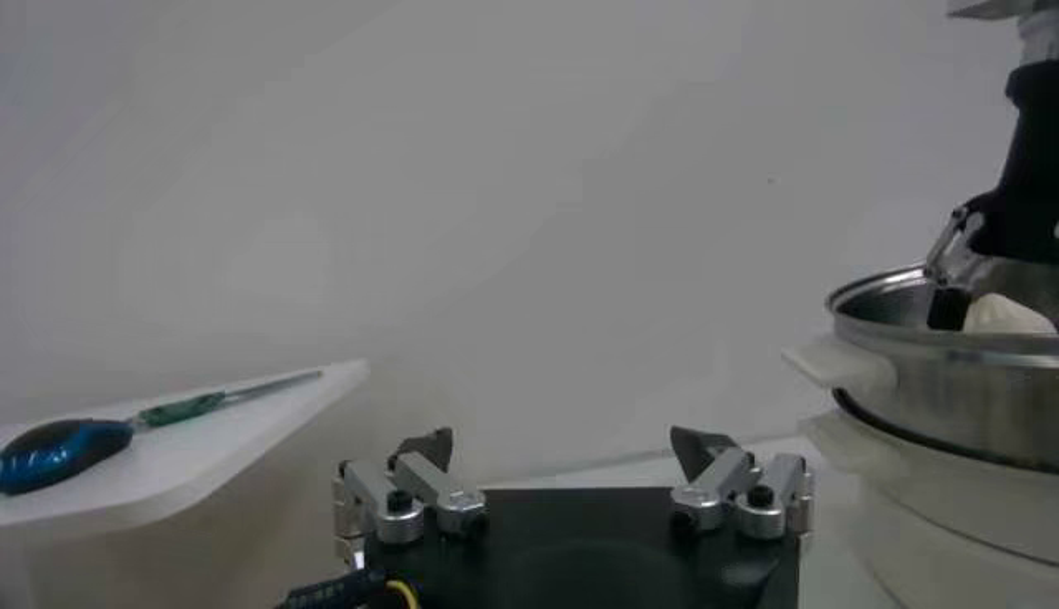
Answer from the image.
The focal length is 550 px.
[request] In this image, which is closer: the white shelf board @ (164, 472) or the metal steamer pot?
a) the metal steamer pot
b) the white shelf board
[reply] a) the metal steamer pot
